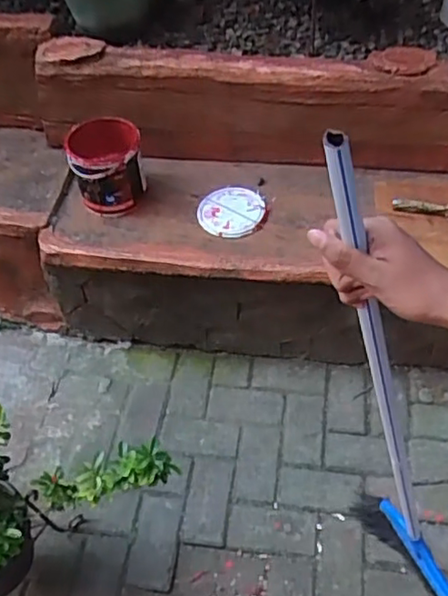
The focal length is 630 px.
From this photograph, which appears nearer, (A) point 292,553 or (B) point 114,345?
(A) point 292,553

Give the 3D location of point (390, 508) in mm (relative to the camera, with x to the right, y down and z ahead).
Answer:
(292, 369, 1093)

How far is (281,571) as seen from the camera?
4.691ft

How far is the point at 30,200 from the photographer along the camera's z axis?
5.573ft

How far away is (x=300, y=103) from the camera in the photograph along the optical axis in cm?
158.8

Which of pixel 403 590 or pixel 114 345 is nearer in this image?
pixel 403 590

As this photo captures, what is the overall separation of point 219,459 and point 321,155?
2.797ft

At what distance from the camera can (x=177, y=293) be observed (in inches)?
64.92

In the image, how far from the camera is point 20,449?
1663 mm

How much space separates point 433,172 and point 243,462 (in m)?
0.936

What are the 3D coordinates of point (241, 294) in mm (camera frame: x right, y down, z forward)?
(45, -9, 1617)

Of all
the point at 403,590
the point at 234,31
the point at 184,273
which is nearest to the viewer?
the point at 403,590

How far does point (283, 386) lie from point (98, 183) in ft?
2.518

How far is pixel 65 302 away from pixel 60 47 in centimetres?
67.9

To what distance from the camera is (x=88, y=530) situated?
1.514 metres

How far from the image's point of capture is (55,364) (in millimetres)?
1833

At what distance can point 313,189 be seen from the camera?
5.549 ft

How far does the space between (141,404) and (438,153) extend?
1.055 meters

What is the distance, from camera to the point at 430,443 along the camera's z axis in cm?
161.8

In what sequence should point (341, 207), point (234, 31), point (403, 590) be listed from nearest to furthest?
point (341, 207)
point (403, 590)
point (234, 31)

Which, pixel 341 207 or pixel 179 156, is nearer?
pixel 341 207

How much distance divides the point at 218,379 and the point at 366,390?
1.353ft

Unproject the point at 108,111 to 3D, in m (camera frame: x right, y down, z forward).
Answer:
(-0.310, -0.502, 1.684)
